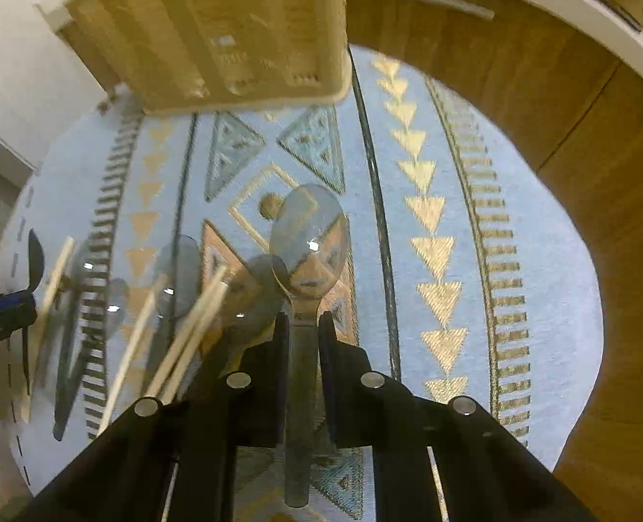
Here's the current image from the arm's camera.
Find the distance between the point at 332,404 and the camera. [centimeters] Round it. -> It's roughly 8 centimeters from the lens.
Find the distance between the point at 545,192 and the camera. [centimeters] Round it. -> It's roughly 18 centimeters from the lens.
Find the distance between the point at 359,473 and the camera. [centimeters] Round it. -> It's roughly 14 centimeters from the lens.
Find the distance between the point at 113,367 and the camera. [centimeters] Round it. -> It's roughly 16 centimeters from the lens.
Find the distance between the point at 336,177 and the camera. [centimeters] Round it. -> It's roughly 19 centimeters from the lens.
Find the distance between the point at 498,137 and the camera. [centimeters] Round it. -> It's roughly 19 centimeters from the lens.
